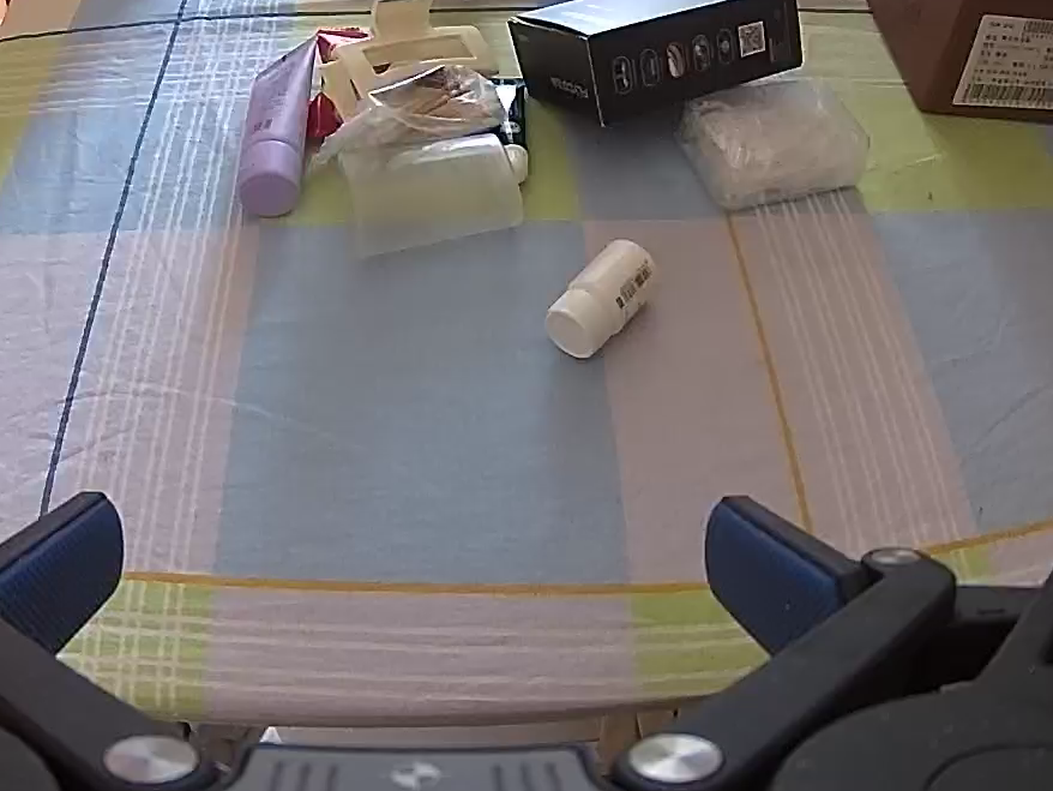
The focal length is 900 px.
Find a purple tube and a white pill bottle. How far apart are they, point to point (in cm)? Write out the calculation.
Purple tube: at (280, 124), depth ≈ 40.6 cm
White pill bottle: at (599, 297), depth ≈ 33.8 cm
Offset across the image ≈ 15.4 cm
Depth offset = 40.6 - 33.8 = 6.8 cm
Total distance = √(offset across the image² + depth offset²) = √(15.4² + 6.8²) = 16.8 cm
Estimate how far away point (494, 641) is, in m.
0.28
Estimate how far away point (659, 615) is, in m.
0.28
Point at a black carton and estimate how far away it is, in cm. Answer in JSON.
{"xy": [659, 48], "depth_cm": 38.5}
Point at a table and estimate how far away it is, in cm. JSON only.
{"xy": [433, 435], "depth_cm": 33.1}
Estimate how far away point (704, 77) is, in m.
0.40
